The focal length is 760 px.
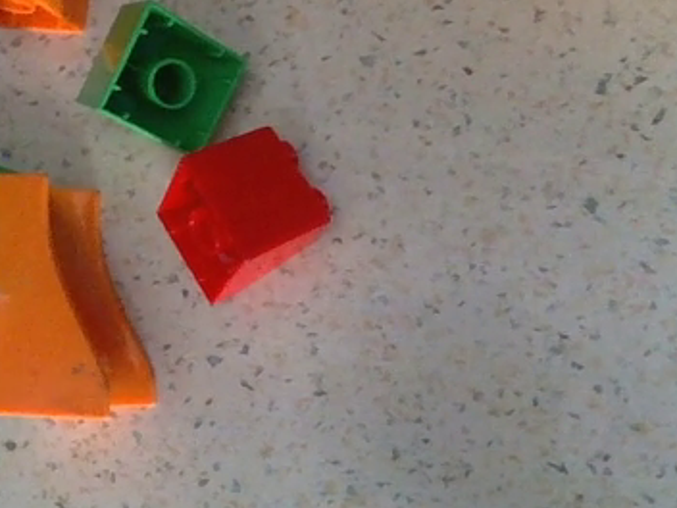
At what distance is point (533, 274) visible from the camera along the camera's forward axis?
7.93 inches

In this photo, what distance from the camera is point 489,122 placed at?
0.21 m

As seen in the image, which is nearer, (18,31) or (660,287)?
(660,287)

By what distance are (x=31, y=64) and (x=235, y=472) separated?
140mm

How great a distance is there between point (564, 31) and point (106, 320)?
146mm

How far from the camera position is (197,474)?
21.2 centimetres

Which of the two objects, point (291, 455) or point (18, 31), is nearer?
point (291, 455)

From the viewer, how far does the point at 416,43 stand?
211 mm

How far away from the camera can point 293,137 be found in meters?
0.21

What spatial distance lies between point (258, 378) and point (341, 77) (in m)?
0.09

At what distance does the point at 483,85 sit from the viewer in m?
0.21

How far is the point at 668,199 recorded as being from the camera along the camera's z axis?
0.648 ft

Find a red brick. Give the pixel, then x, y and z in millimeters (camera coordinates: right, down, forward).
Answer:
[241,210], at (-24, -11, 188)

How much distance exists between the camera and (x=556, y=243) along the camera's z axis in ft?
0.66

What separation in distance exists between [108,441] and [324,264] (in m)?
0.08

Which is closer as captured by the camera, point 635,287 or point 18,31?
point 635,287

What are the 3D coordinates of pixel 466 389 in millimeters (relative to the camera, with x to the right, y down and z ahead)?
(34, 36, 202)

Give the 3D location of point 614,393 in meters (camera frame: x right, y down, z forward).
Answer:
(0.070, 0.036, 0.196)
